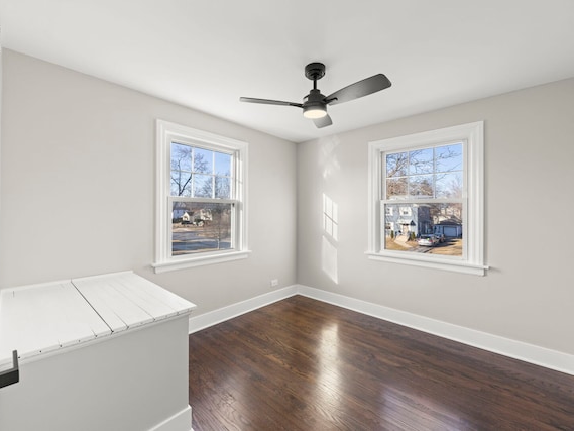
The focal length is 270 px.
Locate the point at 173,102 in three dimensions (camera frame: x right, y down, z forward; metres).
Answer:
(-1.23, -1.22, 2.95)

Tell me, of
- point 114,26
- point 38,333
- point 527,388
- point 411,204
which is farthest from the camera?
point 411,204

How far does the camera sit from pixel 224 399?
6.67 ft

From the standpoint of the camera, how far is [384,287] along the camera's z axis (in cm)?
356

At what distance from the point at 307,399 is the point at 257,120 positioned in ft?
9.79

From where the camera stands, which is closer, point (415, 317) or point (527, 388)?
point (527, 388)

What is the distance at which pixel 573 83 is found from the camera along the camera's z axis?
241cm

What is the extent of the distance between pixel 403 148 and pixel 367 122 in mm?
560

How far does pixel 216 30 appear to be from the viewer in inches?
72.1

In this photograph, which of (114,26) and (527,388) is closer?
(114,26)

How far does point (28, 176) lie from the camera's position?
2072 mm

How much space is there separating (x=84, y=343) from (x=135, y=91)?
2.34 metres

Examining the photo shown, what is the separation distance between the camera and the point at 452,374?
7.78 feet

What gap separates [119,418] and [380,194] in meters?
3.39

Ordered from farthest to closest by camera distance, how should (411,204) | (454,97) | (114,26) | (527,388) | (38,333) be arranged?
(411,204) → (454,97) → (527,388) → (114,26) → (38,333)

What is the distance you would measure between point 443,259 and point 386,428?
1973mm

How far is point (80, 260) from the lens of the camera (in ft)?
7.65

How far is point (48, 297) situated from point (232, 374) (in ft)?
4.91

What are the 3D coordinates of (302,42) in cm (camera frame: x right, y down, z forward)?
(11, -123, 196)

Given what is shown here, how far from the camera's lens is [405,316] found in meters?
3.37

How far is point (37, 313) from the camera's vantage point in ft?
5.35

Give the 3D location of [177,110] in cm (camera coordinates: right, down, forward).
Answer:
(-121, -115, 300)

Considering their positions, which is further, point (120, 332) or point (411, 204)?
point (411, 204)
